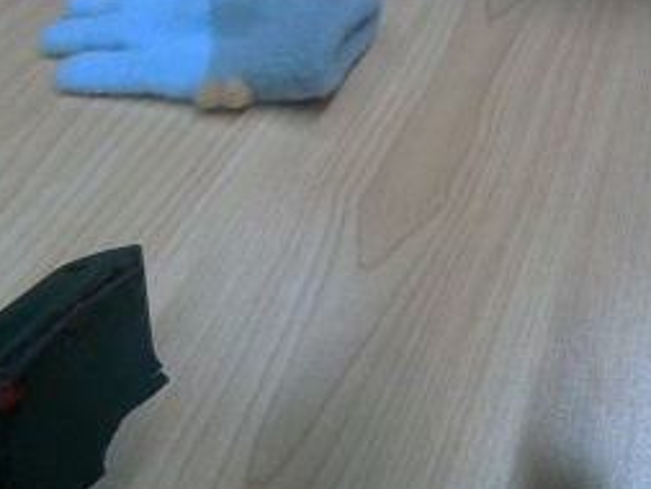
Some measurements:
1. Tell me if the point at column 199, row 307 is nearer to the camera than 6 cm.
Nope
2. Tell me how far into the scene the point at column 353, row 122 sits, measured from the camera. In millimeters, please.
Looks like 183 mm.
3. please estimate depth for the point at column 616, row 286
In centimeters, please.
The depth is 13.5 cm.
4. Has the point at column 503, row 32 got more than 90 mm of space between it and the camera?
Yep
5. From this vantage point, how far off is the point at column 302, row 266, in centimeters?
I'd estimate 14.7 cm.
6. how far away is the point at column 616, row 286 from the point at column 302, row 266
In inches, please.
Somewhere around 3.1 in.
